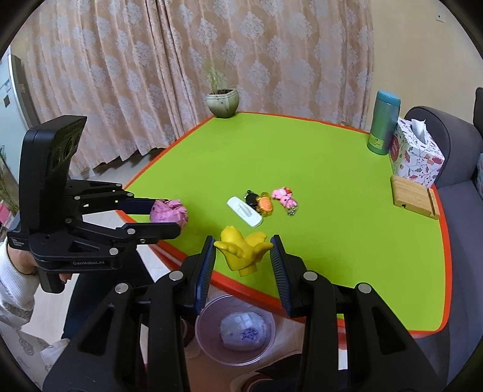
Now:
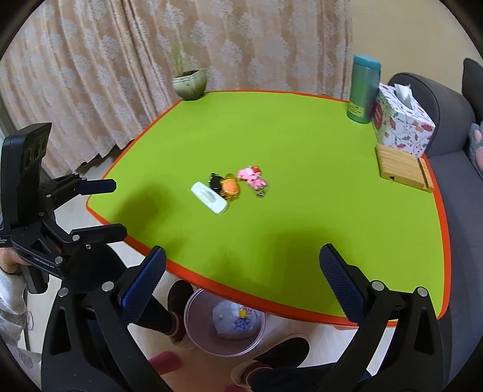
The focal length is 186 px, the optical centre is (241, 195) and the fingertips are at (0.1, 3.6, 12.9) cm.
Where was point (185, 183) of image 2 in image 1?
[219, 197]
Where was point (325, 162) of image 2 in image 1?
[346, 189]
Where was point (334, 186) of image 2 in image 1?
[354, 211]
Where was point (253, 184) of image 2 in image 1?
[286, 203]
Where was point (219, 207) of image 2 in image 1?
[254, 221]
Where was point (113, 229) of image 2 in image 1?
[167, 227]
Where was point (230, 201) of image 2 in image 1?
[264, 217]
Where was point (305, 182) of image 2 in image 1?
[329, 206]
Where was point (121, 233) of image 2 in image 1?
[174, 232]
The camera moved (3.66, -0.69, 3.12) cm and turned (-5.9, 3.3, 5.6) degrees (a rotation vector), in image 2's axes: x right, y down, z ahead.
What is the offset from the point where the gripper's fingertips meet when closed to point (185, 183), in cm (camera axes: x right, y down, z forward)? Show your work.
Match in image 1: (219, 197)
Lens distortion: too large to triangulate
Depth: about 30.3 cm
Right of the camera: about -9.6 cm
Down from the camera: about -2.1 cm
From the fingertips = (right, down, depth) - fingertips = (-9.6, -2.1, 30.3) - (0.1, 3.6, 12.9) = (-9.7, -5.7, 17.4) cm
Is that point where the fingertips would close? no
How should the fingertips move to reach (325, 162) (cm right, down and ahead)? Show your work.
Match in image 1: (346, 189)
Lens distortion: too large to triangulate
Depth: about 28.4 cm
Right of the camera: about 13.9 cm
Down from the camera: about -5.4 cm
From the fingertips = (right, down, depth) - fingertips = (13.9, -5.4, 28.4) - (0.1, 3.6, 12.9) = (13.8, -9.0, 15.5) cm
Is that point where the fingertips would close? no
